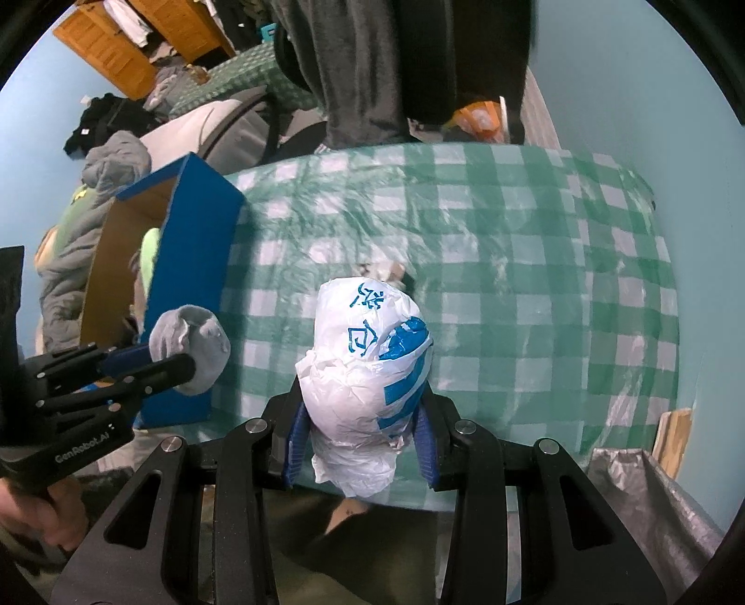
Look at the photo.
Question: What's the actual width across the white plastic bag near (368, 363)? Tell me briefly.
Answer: About 4.3 cm across.

